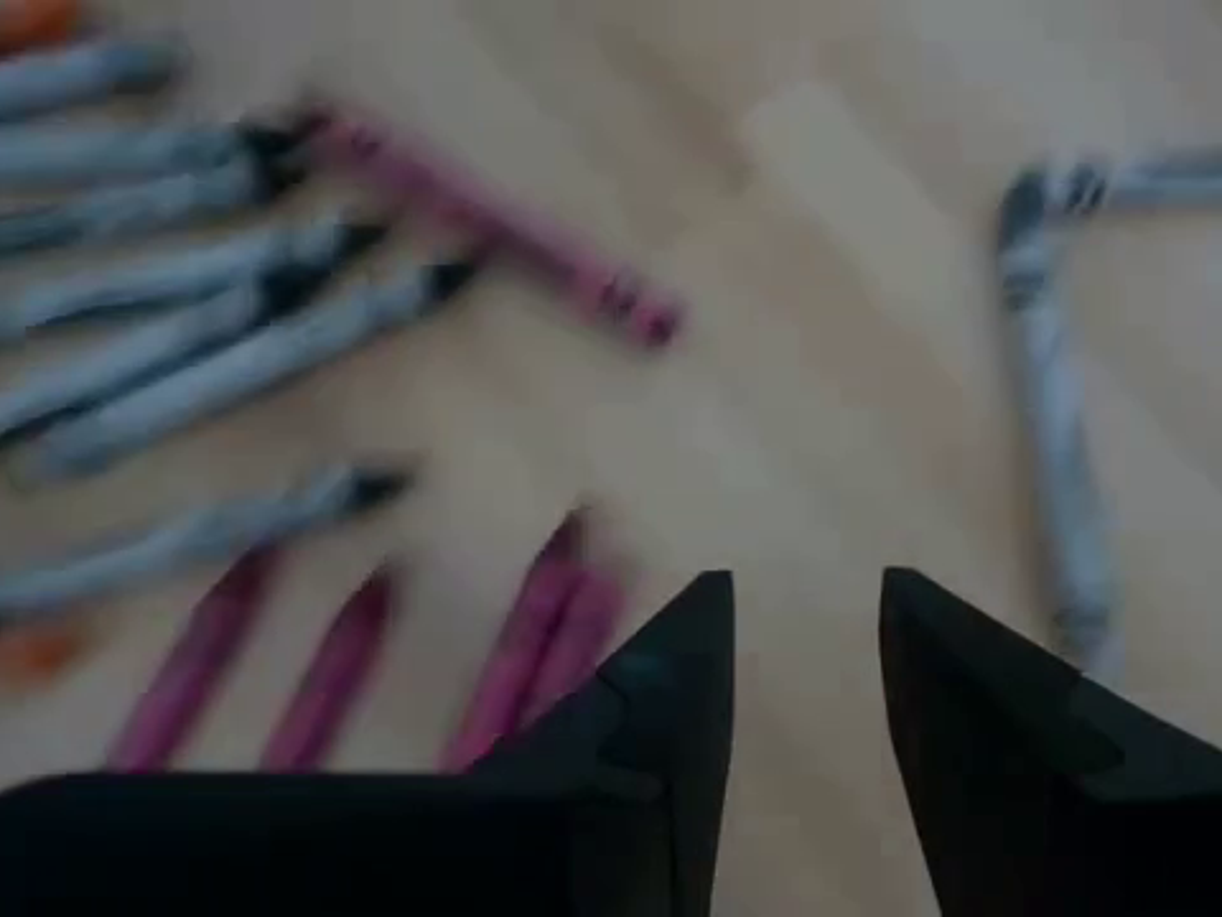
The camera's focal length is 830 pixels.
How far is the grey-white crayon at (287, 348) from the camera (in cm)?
15.5
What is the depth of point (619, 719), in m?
0.066
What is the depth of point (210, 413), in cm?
15.5
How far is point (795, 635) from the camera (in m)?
0.143
